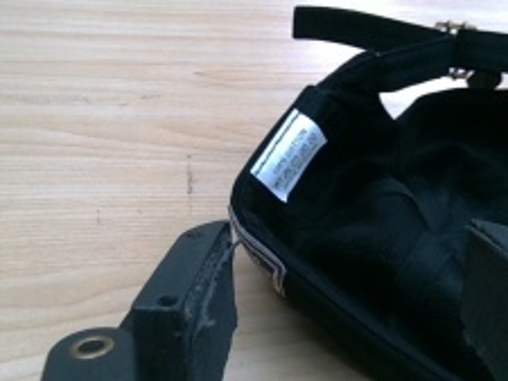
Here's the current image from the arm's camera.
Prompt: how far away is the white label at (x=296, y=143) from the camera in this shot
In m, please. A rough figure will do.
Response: 0.18 m from the camera.

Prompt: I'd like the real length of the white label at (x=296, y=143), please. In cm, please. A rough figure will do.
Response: Around 3 cm long.

